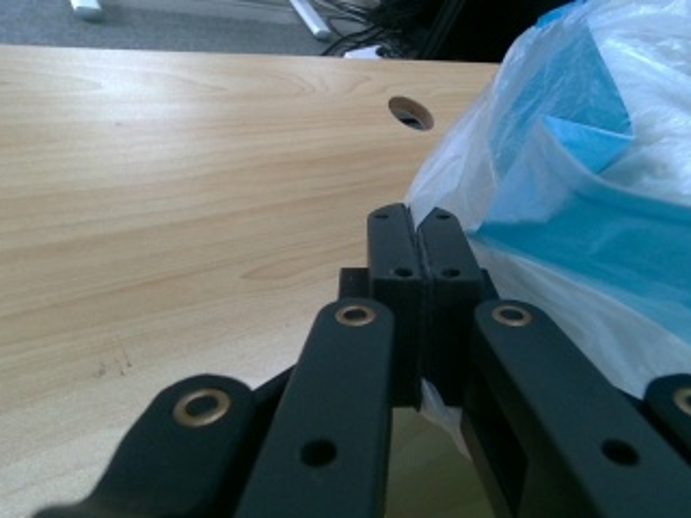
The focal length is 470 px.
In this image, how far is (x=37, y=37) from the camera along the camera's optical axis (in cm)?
120.6

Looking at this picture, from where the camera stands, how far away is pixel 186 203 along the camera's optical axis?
0.946ft

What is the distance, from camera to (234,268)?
273 mm

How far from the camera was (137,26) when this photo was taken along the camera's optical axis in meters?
1.370

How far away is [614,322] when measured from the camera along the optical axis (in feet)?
0.324

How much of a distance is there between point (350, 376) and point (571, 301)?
0.064 metres

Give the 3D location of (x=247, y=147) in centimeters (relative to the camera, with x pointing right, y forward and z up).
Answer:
(-6.9, 33.6, 7.9)

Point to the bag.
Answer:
(668, 162)

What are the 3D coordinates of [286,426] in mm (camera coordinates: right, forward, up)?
(-7, 55, -19)

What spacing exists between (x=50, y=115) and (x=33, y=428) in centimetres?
19.1

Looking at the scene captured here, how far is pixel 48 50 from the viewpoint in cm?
32.5

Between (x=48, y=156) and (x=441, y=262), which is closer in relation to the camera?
(x=441, y=262)

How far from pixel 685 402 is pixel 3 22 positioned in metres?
1.557

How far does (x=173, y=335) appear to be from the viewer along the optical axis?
0.779ft

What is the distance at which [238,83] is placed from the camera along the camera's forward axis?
377 millimetres

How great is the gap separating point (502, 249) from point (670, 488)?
74 millimetres

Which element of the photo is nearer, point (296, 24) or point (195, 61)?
point (195, 61)

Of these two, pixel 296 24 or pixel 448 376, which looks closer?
pixel 448 376
